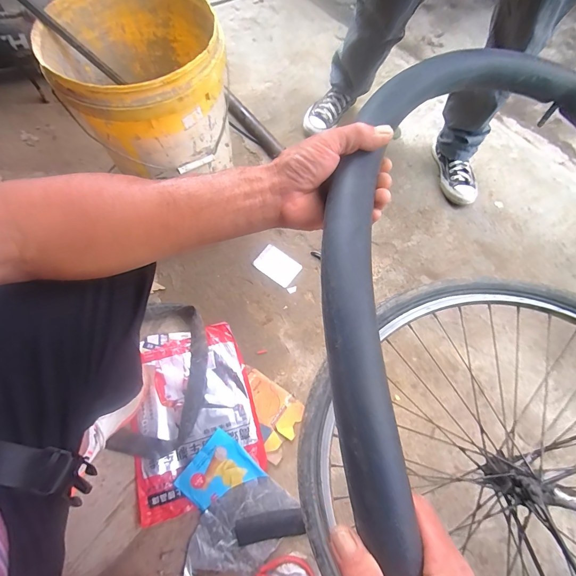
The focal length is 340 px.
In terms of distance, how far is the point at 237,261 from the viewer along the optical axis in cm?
84.3

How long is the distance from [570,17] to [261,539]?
2.322 metres

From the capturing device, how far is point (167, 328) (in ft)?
2.485

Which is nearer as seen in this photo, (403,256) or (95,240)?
(95,240)

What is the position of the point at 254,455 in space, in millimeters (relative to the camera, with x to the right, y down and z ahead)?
(-64, 320, 641)

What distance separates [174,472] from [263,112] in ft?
3.274

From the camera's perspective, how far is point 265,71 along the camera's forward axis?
1.171 m

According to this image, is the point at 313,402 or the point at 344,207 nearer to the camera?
the point at 344,207

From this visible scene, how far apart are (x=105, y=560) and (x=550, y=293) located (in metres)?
0.824

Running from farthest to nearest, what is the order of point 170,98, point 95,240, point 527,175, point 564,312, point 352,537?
1. point 527,175
2. point 170,98
3. point 564,312
4. point 95,240
5. point 352,537

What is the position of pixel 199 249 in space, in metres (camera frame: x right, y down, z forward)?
(-0.224, -0.096, 0.852)

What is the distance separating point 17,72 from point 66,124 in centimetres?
28.3

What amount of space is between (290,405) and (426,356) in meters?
0.319

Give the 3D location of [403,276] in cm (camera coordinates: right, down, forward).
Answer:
(28.9, -3.0, 84.5)

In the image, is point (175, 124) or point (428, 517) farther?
point (175, 124)

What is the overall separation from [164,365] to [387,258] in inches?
23.16

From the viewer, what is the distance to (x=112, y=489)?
599 mm

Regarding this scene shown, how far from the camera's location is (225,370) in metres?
0.713

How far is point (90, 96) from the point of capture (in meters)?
0.542

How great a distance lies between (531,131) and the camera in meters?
1.287

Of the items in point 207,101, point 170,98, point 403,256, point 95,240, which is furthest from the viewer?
point 403,256

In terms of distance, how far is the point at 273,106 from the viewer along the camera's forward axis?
3.548ft

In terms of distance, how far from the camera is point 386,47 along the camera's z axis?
781 mm
